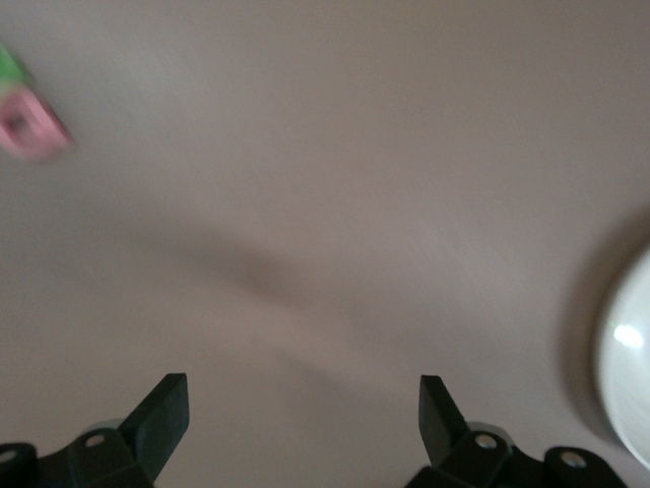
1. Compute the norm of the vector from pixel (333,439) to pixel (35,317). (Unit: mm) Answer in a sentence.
It comes to 204 mm.
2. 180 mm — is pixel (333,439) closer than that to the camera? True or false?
False
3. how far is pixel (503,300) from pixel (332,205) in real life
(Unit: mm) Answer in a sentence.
It comes to 132 mm.
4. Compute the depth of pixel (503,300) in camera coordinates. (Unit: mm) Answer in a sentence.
I'd say 265 mm.
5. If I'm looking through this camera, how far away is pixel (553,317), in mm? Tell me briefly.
270 mm, roughly.
